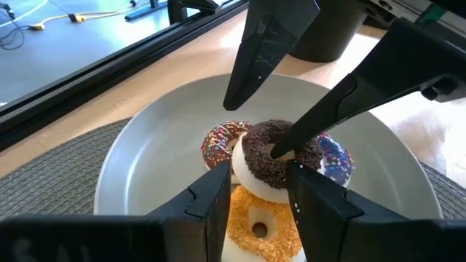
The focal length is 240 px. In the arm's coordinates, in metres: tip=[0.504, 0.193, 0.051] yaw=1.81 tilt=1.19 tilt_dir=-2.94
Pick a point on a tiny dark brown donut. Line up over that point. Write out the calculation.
Tiny dark brown donut: pixel (267, 168)
Spot straight below the gripper: (255, 180)
Offset right in the picture ≈ 0.005 m
Offset up in the picture ≈ 0.004 m
Picture right, in the arm's axes = (cos(yaw), sin(yaw)) = (cos(1.81), sin(1.81)) = (-0.237, 0.972)
Picture up, in the arm's axes = (-sin(yaw), cos(yaw)) = (-0.972, -0.237)
Move = offset right · picture right + offset up · picture up = 0.005 · (-0.237, 0.972) + 0.004 · (-0.972, -0.237) = (-0.005, 0.004) m
Goal = tip + move = (0.504, 0.193) + (-0.005, 0.004) = (0.499, 0.197) m
Length of the move = √((-0.005)² + 0.004²) = 0.006 m
Lined up already (within 0.02 m)? 0.006 < 0.02, so yes
